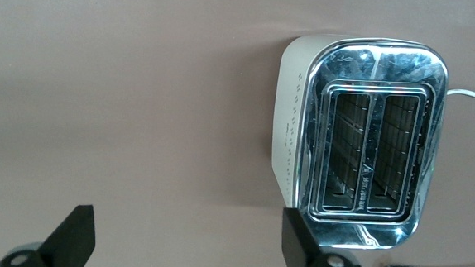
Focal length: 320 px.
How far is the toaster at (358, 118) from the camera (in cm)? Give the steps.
Actual size ≈ 23.9 cm
Endpoints: (347, 247), (366, 38)
Apparent size = √((366 - 347)² + (247 - 38)²) = 210 px
Depth = focal length · actual size / apparent size = 320 · 23.9 / 210 = 36.4 cm
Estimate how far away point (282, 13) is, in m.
0.493
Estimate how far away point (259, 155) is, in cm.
54.6
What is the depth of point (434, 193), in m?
0.555
